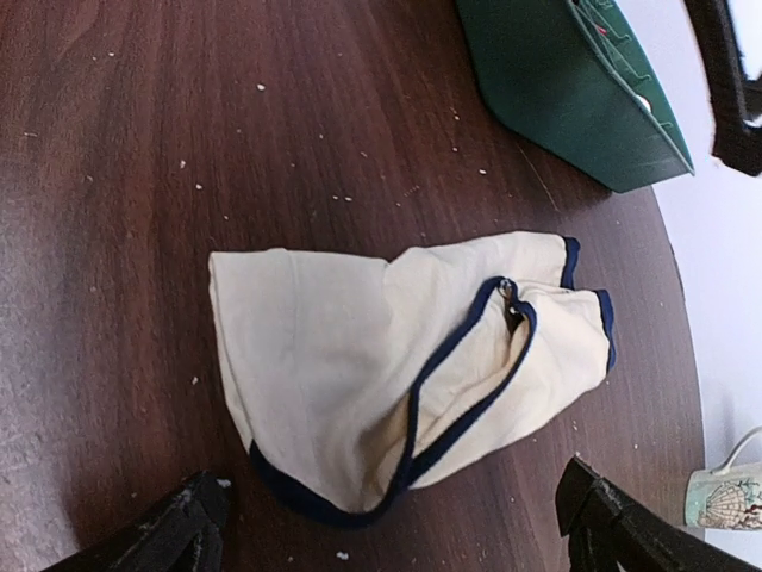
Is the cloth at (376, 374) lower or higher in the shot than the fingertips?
Higher.
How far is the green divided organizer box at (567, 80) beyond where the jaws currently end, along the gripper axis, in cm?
Around 15.1 cm.
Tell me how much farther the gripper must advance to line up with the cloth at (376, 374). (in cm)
Around 4.4 cm.
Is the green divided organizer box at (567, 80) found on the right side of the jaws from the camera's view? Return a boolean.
True
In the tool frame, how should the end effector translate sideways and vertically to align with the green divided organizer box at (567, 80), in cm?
9.6 cm right and 11.3 cm up.
